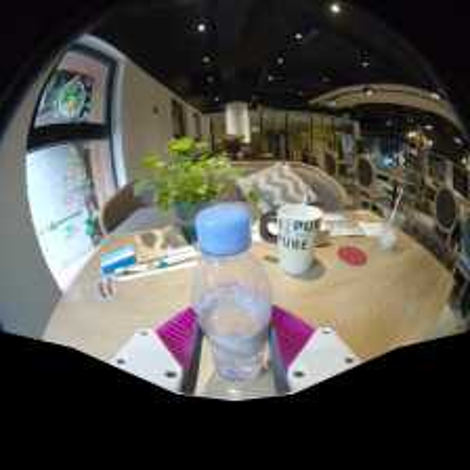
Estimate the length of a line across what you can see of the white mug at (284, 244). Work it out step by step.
Physical span ~ 13.6 cm
Opposite edges: (280, 266), (294, 204)
Span in the image = sqrt((294 - 280)**2 + (266 - 204)**2) = 64 px
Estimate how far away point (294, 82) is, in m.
3.23
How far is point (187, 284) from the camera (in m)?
0.36
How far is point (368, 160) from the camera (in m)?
1.82
